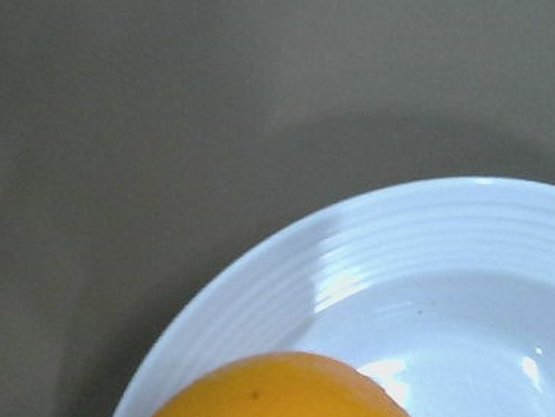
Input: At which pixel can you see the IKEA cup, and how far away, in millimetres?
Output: Not in this picture.
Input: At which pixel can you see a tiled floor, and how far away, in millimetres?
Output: Tiled floor not visible.
